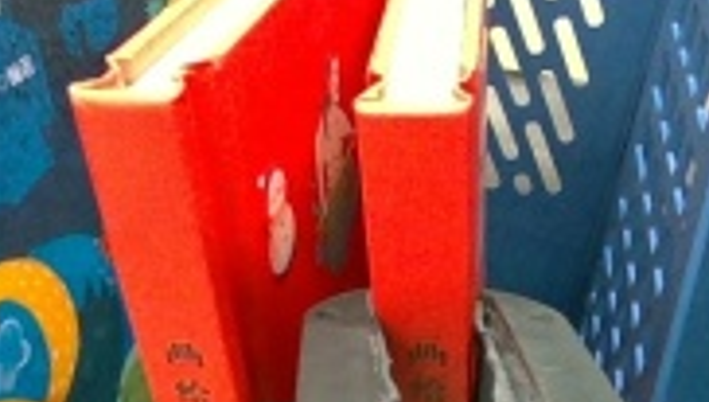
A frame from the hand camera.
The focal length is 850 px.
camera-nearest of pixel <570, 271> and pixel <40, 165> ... Pixel <40, 165>
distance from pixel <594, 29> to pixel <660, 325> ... 11.0cm
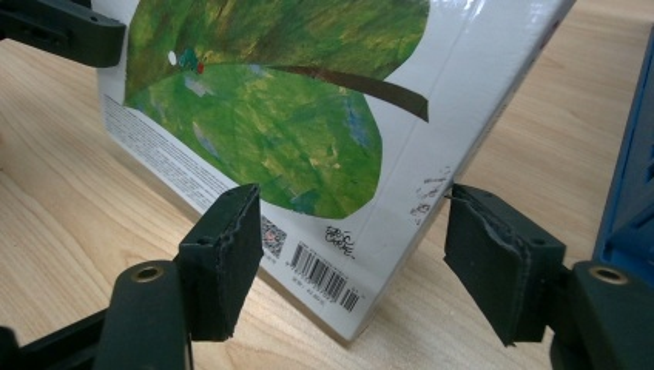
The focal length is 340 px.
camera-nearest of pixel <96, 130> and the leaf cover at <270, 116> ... The leaf cover at <270, 116>
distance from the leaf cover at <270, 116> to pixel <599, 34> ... 31.3cm
